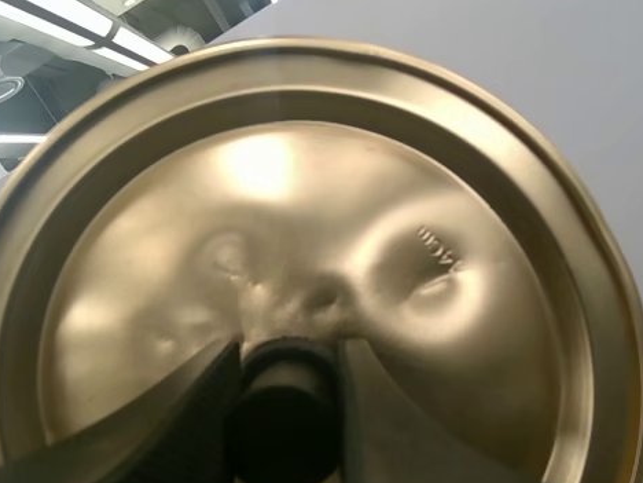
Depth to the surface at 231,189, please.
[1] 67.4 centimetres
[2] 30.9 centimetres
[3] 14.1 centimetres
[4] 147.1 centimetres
[3] 14.1 centimetres
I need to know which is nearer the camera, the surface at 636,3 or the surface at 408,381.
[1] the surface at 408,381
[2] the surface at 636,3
[1] the surface at 408,381
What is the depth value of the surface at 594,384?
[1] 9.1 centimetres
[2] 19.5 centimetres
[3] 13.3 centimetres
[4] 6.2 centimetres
[3] 13.3 centimetres
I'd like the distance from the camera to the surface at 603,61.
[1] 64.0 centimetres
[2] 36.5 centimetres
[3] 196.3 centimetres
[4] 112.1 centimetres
[2] 36.5 centimetres
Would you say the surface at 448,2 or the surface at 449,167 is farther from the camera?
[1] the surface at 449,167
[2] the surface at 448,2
[2] the surface at 448,2
